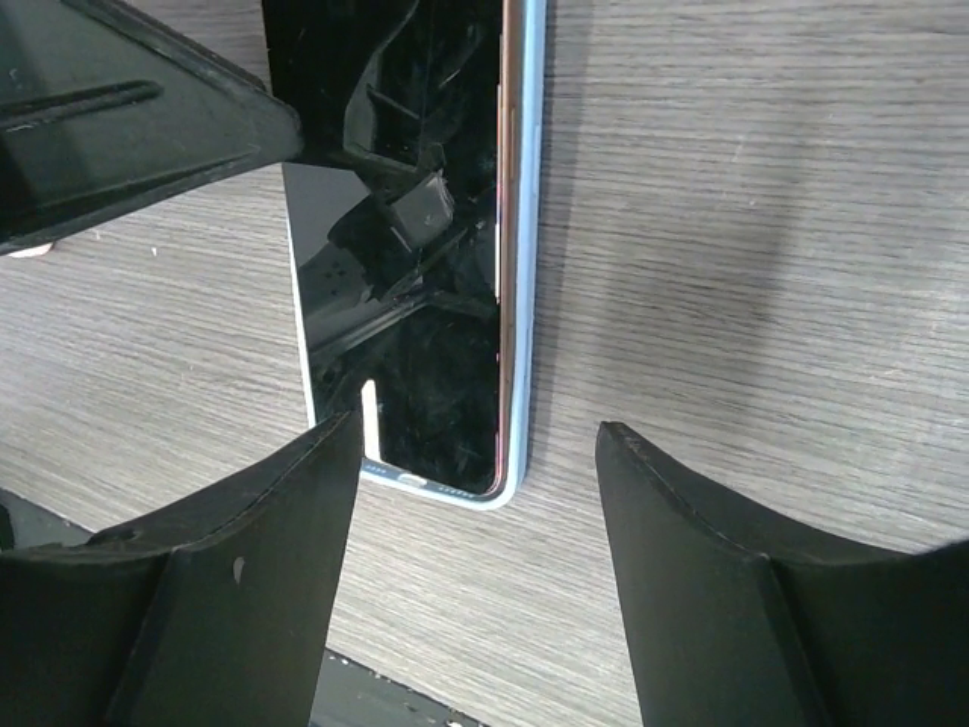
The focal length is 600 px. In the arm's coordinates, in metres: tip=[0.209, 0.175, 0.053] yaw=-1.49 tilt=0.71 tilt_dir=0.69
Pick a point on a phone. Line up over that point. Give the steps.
Phone: pixel (415, 94)
Going straight down, the gripper lands at: (518, 400)
Gap right in the picture ≈ -0.029 m
Gap up in the picture ≈ 0.082 m
Picture right, in the arm's axes = (cos(yaw), sin(yaw)) = (cos(-1.49), sin(-1.49)) = (0.081, -0.997)
Picture up, in the arm's axes = (-sin(yaw), cos(yaw)) = (0.997, 0.081)
Move = gap right × picture right + gap up × picture up = -0.029 × (0.081, -0.997) + 0.082 × (0.997, 0.081) = (0.079, 0.036) m
New position = tip + move = (0.209, 0.175) + (0.079, 0.036) = (0.288, 0.211) m
Distance to move = √(0.079² + 0.036²) = 0.087 m
Lined up before the move (within 0.02 m)? 0.087 ≥ 0.02, so no
